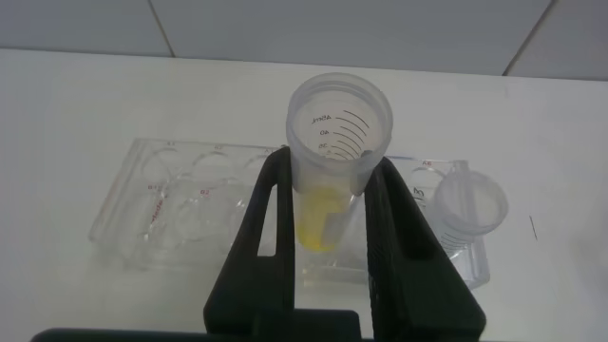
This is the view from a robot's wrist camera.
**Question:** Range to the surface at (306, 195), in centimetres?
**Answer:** 11.9 centimetres

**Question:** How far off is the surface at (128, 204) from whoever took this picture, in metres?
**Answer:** 0.294 metres

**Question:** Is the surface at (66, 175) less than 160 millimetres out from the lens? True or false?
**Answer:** False

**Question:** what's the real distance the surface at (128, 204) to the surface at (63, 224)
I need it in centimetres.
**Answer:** 6.0 centimetres

